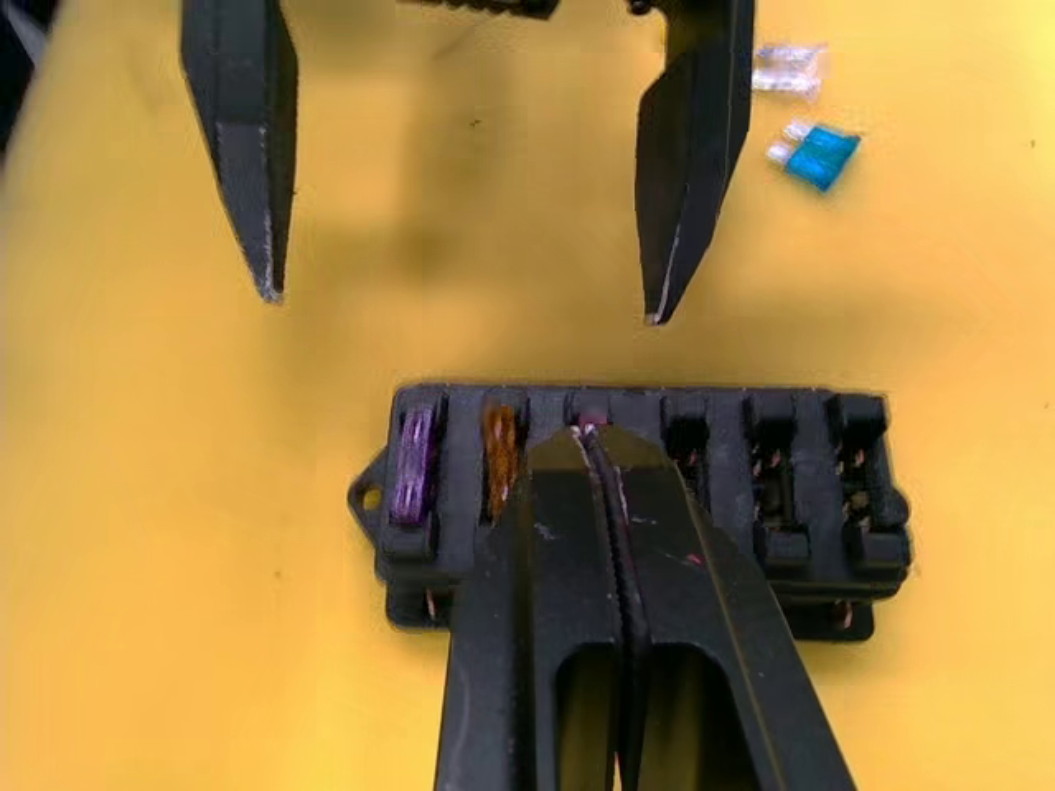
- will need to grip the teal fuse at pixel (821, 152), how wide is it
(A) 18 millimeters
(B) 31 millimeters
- (A) 18 millimeters
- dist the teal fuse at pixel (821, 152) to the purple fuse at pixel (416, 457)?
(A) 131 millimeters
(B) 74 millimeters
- (A) 131 millimeters
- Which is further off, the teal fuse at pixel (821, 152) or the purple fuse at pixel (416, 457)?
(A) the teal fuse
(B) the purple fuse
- (A) the teal fuse
